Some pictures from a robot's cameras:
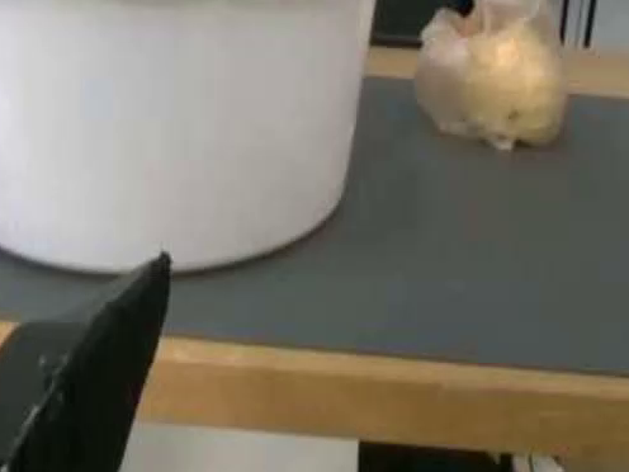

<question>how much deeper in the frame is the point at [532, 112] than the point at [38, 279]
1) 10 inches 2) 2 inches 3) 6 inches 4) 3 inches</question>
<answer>3</answer>
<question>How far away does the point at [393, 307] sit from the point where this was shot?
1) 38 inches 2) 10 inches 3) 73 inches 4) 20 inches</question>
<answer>2</answer>
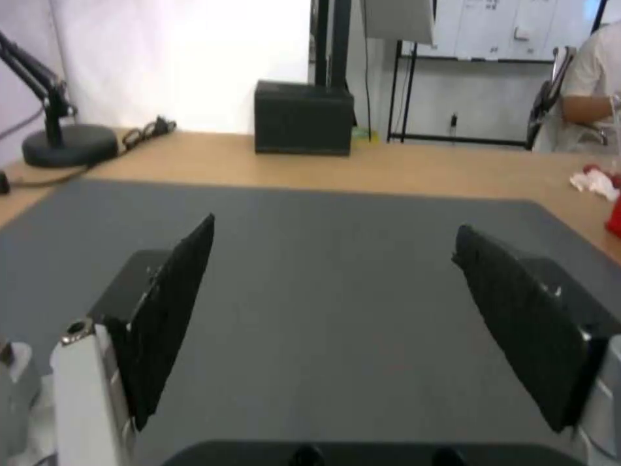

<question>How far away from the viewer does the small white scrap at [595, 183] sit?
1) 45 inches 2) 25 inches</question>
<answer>2</answer>
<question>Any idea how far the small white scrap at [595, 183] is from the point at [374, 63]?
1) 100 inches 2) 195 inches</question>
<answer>1</answer>
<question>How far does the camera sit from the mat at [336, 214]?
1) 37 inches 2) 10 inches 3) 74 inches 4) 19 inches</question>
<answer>4</answer>
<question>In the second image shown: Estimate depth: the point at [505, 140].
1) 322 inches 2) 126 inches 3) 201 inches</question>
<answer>2</answer>
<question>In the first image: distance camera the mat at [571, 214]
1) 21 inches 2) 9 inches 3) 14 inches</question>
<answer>3</answer>
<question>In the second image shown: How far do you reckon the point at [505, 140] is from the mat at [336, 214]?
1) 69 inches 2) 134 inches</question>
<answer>2</answer>
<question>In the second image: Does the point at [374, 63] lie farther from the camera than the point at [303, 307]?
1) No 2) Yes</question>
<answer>2</answer>
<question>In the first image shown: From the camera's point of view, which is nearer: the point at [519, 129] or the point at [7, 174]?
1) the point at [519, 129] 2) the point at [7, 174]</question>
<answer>2</answer>
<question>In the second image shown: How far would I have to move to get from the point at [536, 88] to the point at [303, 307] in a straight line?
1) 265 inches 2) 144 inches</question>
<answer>2</answer>
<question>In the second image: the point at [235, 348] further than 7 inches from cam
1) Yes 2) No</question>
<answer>1</answer>
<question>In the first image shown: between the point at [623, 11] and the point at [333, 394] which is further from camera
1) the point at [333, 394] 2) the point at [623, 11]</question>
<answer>2</answer>
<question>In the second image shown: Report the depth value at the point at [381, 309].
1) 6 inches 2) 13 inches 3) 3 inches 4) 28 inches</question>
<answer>2</answer>
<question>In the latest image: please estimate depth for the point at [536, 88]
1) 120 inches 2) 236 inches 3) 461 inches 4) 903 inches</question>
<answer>1</answer>
